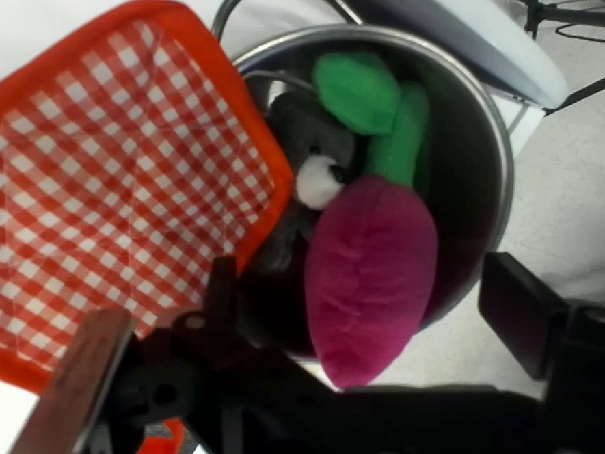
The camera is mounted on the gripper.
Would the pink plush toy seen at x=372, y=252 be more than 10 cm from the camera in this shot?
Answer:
yes
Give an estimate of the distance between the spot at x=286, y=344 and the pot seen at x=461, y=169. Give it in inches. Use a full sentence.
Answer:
The 3D distance between the spot at x=286, y=344 and the pot seen at x=461, y=169 comes to 3.7 in.
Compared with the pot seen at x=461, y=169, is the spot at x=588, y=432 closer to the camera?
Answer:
yes
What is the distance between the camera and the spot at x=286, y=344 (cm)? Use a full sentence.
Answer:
In camera coordinates, the spot at x=286, y=344 has a depth of 19.2 cm.
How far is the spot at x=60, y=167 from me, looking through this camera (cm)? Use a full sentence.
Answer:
The distance between the lens and the spot at x=60, y=167 is 12.4 cm.
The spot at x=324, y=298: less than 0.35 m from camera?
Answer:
yes
